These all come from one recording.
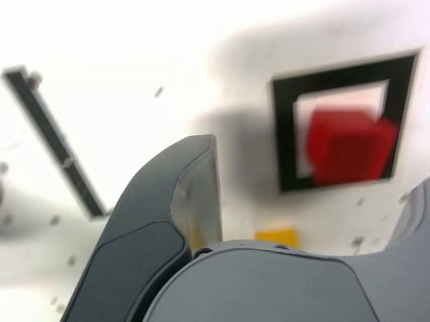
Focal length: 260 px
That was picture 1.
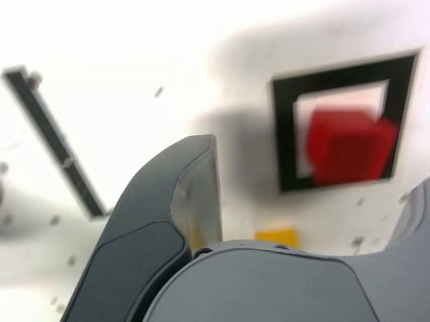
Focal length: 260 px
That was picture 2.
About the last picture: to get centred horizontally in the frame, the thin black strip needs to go right.
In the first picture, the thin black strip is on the left.
